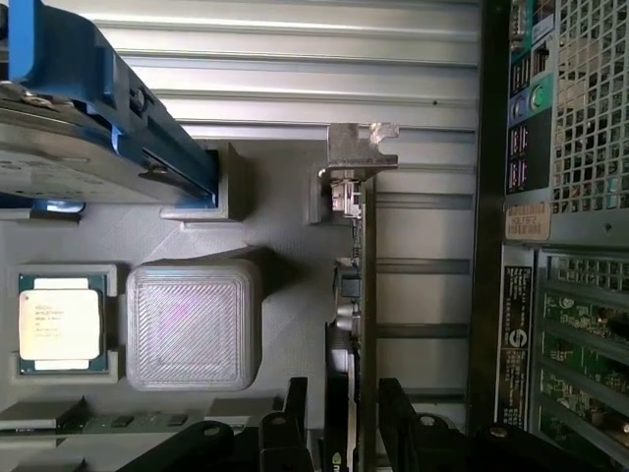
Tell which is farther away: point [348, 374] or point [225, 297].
point [348, 374]

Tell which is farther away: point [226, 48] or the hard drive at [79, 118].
point [226, 48]

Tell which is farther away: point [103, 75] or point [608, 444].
point [608, 444]

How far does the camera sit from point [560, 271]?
20.0 centimetres

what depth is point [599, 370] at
21.5 centimetres

